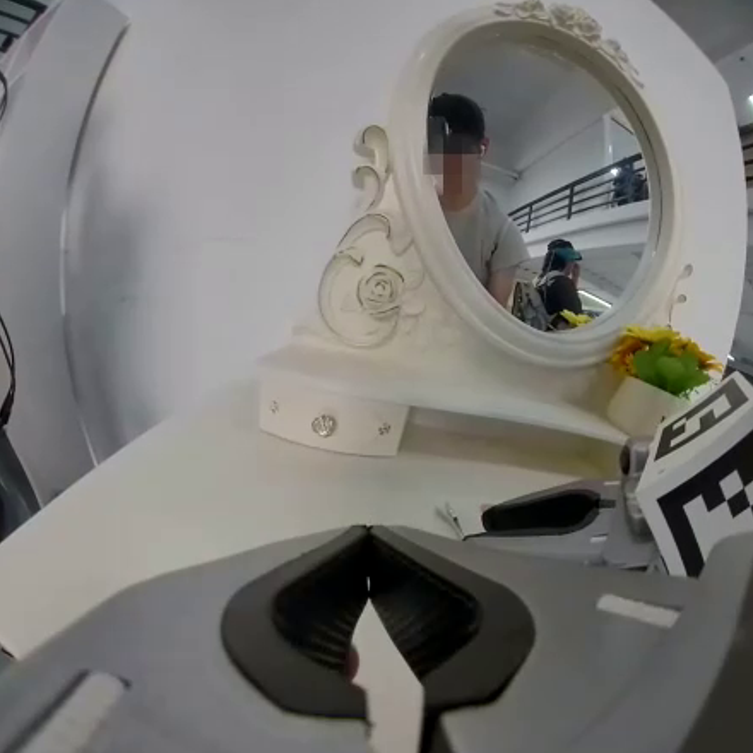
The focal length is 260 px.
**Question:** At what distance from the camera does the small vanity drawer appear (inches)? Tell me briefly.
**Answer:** Approximately 10.9 inches.

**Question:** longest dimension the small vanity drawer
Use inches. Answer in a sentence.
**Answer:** I'd say 6.5 inches.

